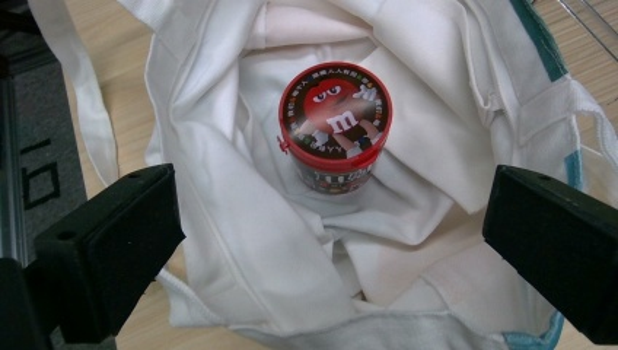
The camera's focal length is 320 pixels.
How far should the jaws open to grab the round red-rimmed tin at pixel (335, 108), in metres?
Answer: 0.059 metres
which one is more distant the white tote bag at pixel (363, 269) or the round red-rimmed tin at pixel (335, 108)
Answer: The white tote bag
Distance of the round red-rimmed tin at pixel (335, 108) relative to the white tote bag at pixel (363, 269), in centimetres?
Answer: 10.2 centimetres
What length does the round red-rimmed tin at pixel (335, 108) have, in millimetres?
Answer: 83 millimetres
